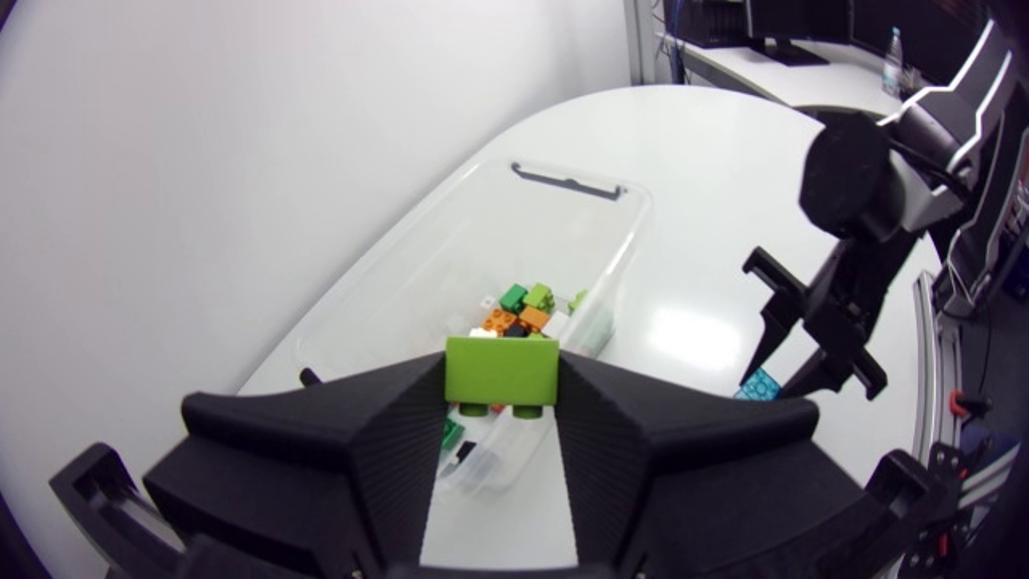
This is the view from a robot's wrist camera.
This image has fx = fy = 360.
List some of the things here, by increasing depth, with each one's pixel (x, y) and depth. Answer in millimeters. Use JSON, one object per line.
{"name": "blue patterned cube", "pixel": [761, 386], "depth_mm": 237}
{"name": "orange toy block", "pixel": [534, 319], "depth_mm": 394}
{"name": "clear plastic bin", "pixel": [502, 224], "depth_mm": 405}
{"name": "orange toy block", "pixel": [497, 320], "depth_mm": 418}

